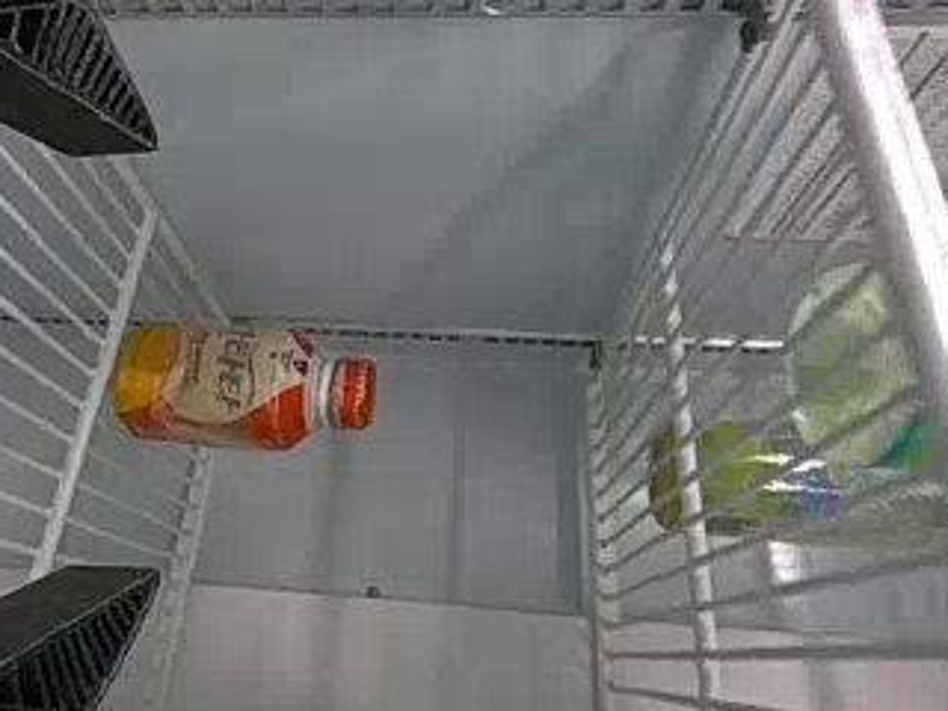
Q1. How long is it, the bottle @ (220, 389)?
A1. 12.8 centimeters

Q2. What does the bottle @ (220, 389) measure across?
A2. 5.8 centimeters

